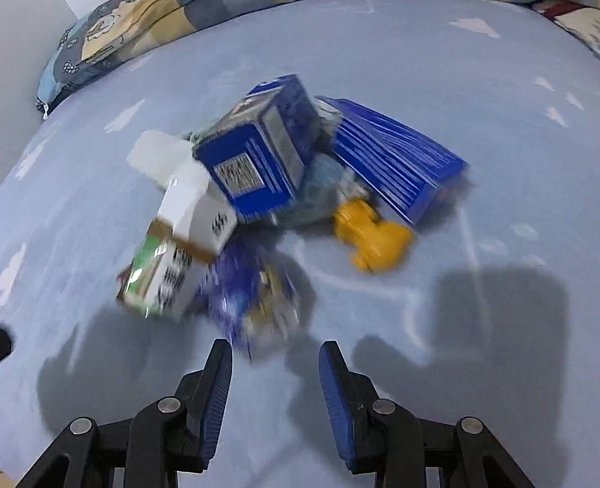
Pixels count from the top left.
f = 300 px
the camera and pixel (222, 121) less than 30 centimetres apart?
yep
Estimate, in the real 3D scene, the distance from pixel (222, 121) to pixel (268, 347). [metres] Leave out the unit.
0.121
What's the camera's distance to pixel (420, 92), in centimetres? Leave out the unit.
24.6
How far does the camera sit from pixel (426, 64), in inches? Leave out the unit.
10.8
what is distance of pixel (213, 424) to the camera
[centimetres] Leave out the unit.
7.4
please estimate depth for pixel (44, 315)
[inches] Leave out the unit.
8.3
